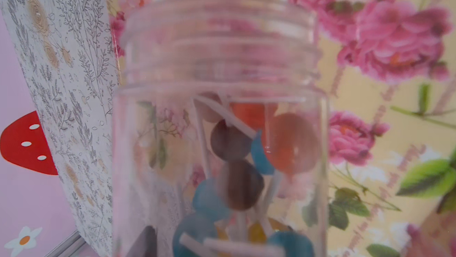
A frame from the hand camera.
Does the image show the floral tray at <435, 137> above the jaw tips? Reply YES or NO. YES
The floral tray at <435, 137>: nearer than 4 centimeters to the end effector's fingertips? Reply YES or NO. NO
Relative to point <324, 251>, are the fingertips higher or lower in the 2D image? higher
